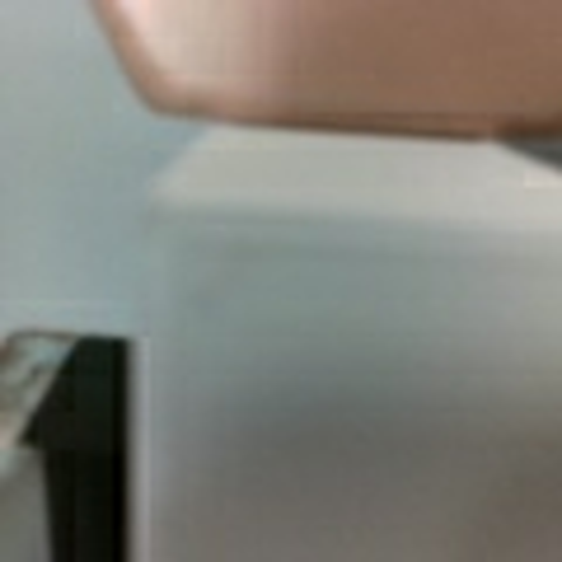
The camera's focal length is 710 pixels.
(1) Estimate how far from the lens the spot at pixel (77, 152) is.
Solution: 29.4 centimetres
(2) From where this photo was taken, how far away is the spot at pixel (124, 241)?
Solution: 30.9 centimetres
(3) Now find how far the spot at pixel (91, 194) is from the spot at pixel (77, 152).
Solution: 1.8 centimetres
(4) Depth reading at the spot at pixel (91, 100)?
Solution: 28.7 centimetres
